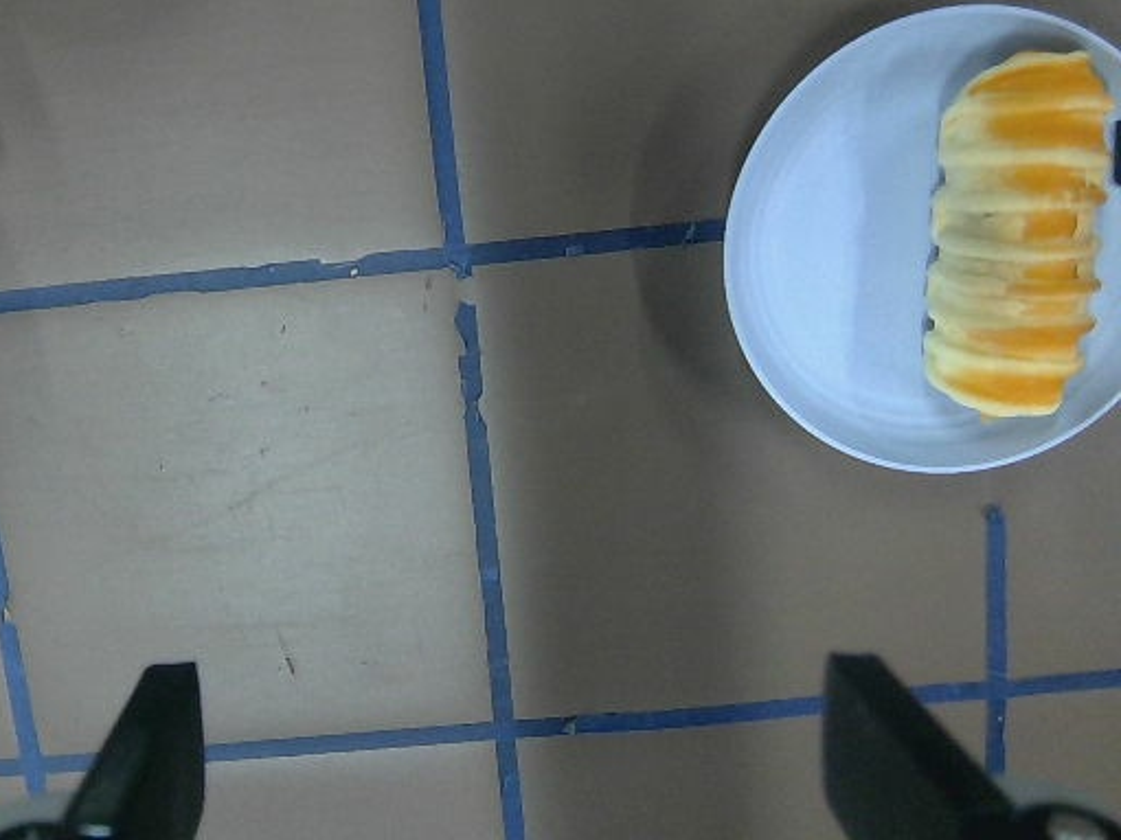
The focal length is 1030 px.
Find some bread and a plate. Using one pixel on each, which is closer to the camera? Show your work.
Bread: at (1021, 240), depth ≈ 42.1 cm
Plate: at (825, 270), depth ≈ 47.0 cm
Depths: 42.1 < 47.0
Answer: bread
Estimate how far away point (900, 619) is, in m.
0.51
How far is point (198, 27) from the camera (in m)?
0.46
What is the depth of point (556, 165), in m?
0.47
